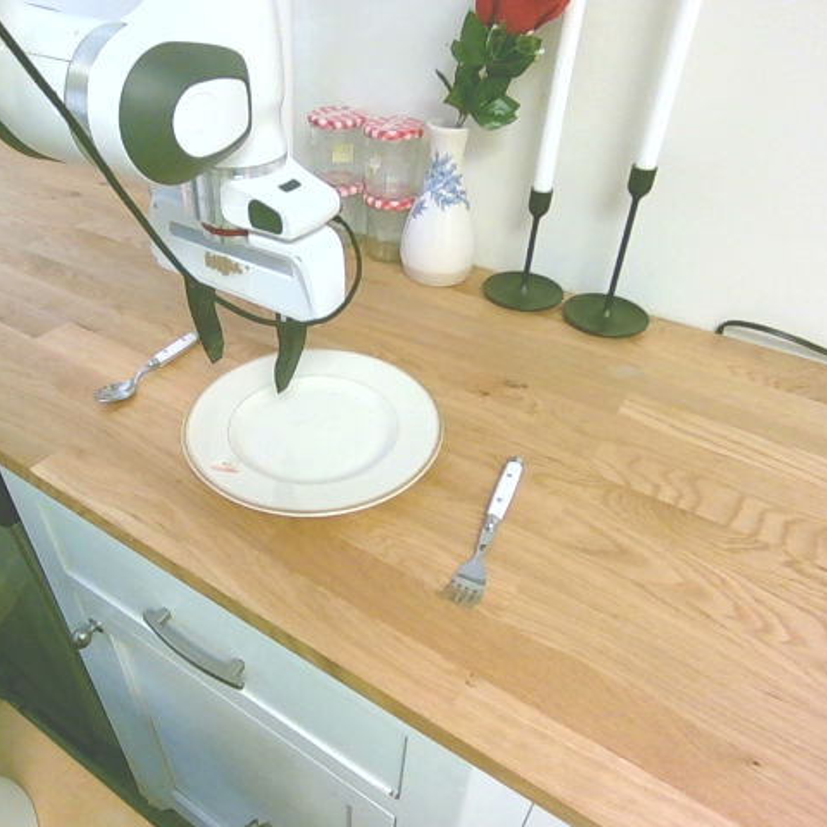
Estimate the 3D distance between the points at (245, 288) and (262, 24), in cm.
20.3
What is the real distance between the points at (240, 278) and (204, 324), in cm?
9.4
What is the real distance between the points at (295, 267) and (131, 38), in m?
0.195
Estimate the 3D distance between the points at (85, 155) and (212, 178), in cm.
9.9
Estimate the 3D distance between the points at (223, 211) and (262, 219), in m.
0.034
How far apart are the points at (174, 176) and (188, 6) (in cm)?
10.3
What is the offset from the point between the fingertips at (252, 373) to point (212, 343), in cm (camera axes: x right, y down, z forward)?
-3.9, -2.9, -0.4
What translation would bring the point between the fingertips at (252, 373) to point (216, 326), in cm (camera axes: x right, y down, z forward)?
-3.4, -4.5, -0.9
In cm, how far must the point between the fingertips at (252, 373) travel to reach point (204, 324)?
6.6
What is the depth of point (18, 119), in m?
0.445
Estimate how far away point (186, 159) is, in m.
0.426
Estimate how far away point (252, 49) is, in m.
0.461
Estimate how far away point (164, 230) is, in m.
0.610
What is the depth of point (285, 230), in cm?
50.7
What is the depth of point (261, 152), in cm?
50.8
